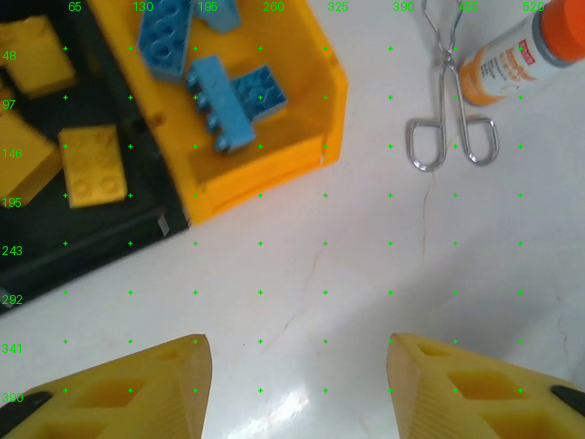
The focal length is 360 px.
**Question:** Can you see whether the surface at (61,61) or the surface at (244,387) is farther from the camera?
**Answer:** the surface at (244,387)

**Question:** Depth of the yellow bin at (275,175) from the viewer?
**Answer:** about 24.9 cm

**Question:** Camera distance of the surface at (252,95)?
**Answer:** about 26.9 cm

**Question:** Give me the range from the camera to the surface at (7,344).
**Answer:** about 22.2 cm

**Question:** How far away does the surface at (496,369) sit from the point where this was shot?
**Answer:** about 7.0 cm

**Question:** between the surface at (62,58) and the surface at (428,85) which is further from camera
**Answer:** the surface at (428,85)

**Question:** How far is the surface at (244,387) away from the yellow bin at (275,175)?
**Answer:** about 15.7 cm

